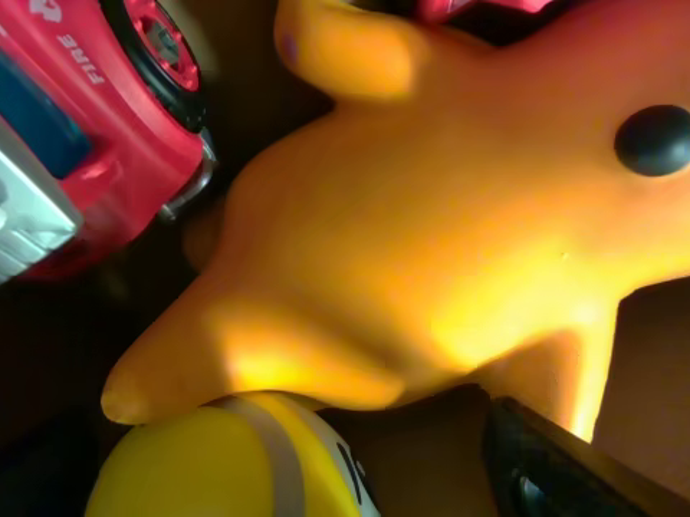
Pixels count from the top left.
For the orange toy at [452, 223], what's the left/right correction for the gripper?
Right 28 mm
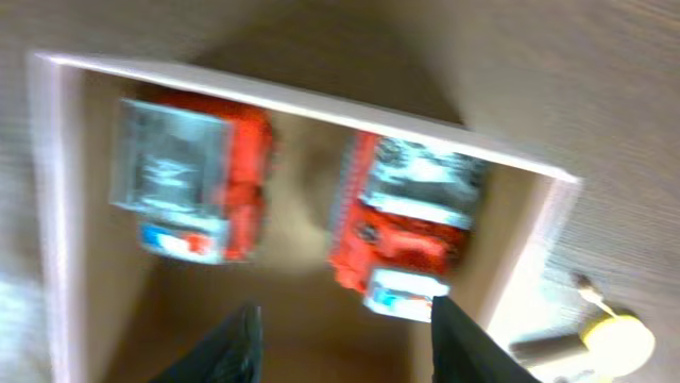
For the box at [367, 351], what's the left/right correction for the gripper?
Right 23 mm
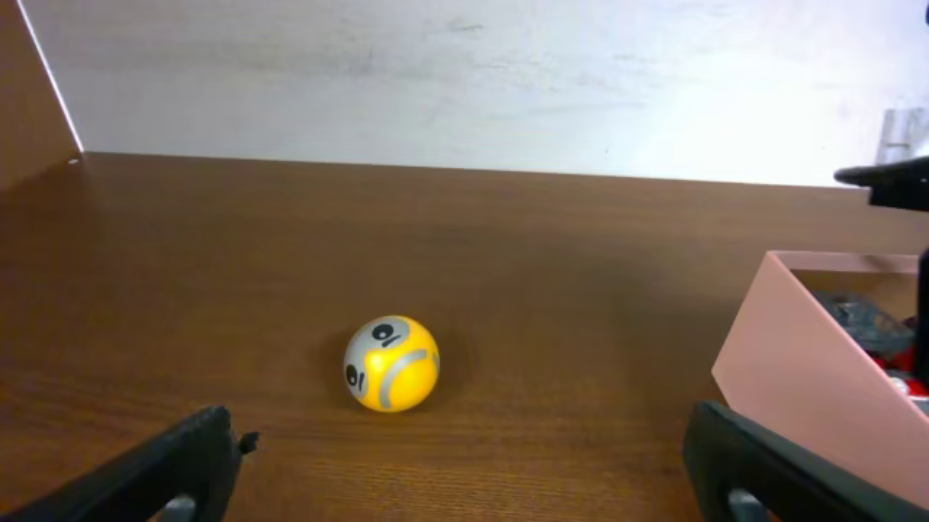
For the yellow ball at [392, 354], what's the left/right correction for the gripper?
Left 43 mm
